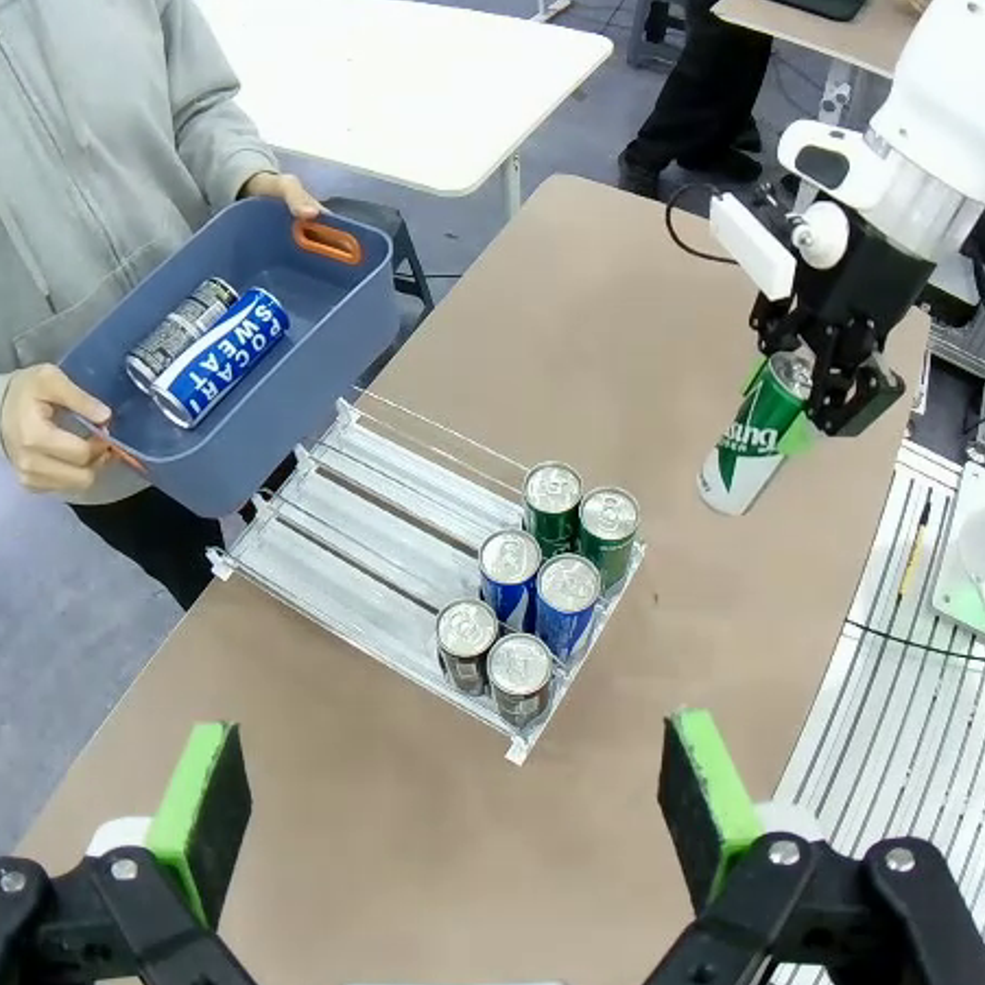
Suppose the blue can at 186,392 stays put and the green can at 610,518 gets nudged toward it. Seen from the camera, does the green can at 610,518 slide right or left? left
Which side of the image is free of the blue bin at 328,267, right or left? right
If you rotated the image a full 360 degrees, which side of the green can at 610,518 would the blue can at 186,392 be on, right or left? left
